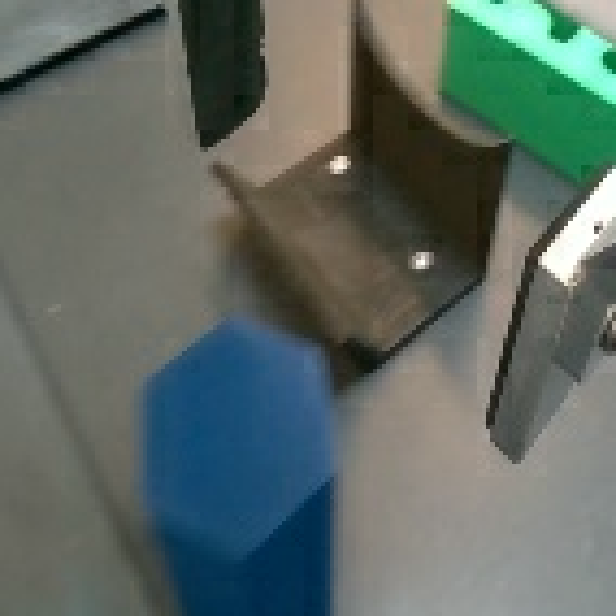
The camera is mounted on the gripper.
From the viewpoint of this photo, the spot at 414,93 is 37.7 cm away.
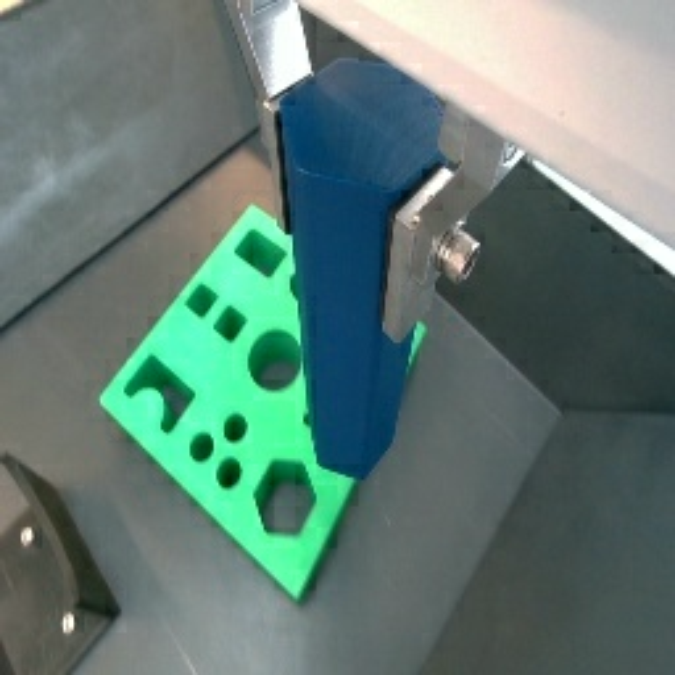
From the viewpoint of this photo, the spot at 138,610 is 35.8 cm away.
